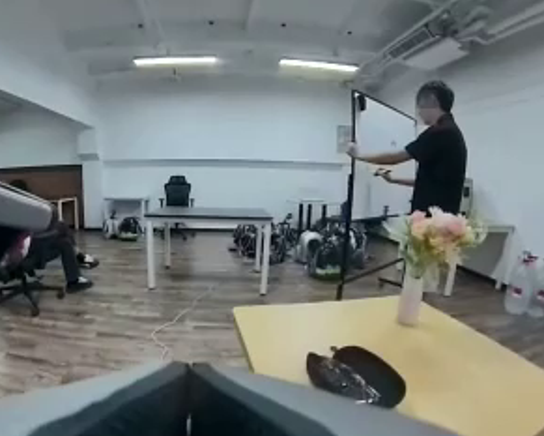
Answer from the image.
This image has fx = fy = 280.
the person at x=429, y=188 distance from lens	163 centimeters
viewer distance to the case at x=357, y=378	48 centimeters
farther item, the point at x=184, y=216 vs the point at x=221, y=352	The point at x=184, y=216
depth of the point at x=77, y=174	480 centimeters
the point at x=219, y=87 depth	529 centimeters
